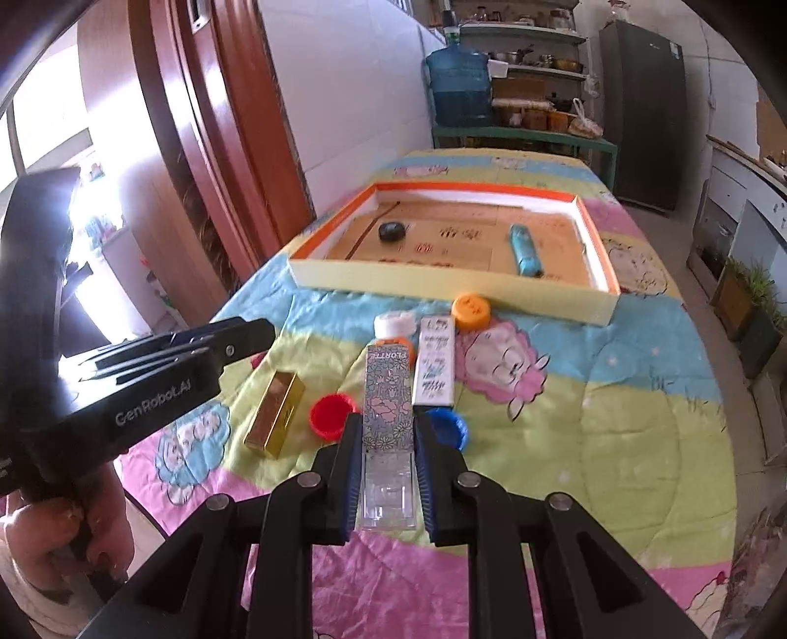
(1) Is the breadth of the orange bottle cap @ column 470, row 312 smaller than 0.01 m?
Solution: No.
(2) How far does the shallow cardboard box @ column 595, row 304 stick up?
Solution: 0.033 m.
